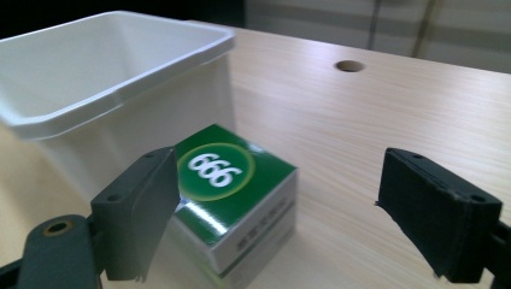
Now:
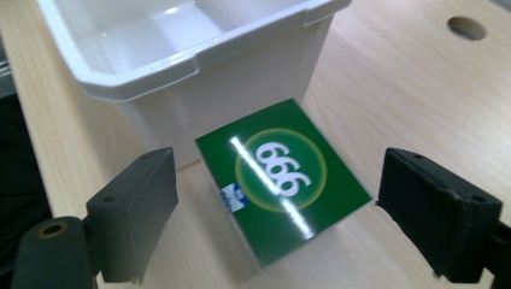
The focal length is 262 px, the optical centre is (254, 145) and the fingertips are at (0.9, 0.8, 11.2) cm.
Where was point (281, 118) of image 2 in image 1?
[207, 137]
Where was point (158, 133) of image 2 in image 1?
[94, 170]
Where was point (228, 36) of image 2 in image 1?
[141, 76]
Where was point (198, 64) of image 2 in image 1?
[120, 99]
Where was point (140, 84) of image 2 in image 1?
[67, 119]
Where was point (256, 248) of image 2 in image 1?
[202, 236]
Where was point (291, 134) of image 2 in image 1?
[218, 145]
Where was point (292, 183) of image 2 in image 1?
[224, 176]
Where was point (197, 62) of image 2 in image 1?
[118, 96]
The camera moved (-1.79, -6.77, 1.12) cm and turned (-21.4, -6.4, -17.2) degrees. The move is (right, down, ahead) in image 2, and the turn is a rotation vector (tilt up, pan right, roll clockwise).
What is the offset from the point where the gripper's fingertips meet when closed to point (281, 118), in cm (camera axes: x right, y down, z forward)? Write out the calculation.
Match in image 1: (207, 137)
Lens distortion: small
Corrected for the turn = (207, 137) rotated by (21.4, 6.4, 17.2) degrees = (254, 25)
Shift in y = 25 - 118 = -93 px
Pixels from centre = 25 - 145 = -120 px
Depth = (focal length * move down - pixels from centre * move ahead) / shift = (262 * (-6.77) - (-120) * 1.12) / (-93) = (-1773.74 - (-134.4)) / (-93) = -1639.34 / (-93) = 17.6 cm
Right of the camera = (x - centre x) * depth / focal length = (281 - 254) * 17.6 / 262 = 1.8 cm
Down from the camera = (y - centre y) * depth / focal length = (118 - 145) * 17.6 / 262 = -1.8 cm
Offset = (right, down, depth) - fingertips = (1.8, -1.8, 17.6) - (0.9, 0.8, 11.2) = (0.9, -2.6, 6.4) cm
Would the fingertips close on that exact spot? no
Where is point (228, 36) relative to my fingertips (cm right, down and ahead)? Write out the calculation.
Match in image 1: (141, 76)
Lens distortion: small
Corrected for the turn = (141, 76) rotated by (21.4, 6.4, 17.2) degrees = (199, -74)
Shift in y = -74 - 36 = -110 px
Pixels from centre = -74 - 145 = -219 px
Depth = (focal length * move down - pixels from centre * move ahead) / shift = (262 * (-6.77) - (-219) * 1.12) / (-110) = (-1773.74 - (-245.28)) / (-110) = -1528.46 / (-110) = 13.9 cm
Right of the camera = (x - centre x) * depth / focal length = (228 - 254) * 13.9 / 262 = -1.4 cm
Down from the camera = (y - centre y) * depth / focal length = (36 - 145) * 13.9 / 262 = -5.8 cm
Offset = (right, down, depth) - fingertips = (-1.4, -5.8, 13.9) - (0.9, 0.8, 11.2) = (-2.3, -6.6, 2.7) cm
Would the fingertips close on that exact spot? no
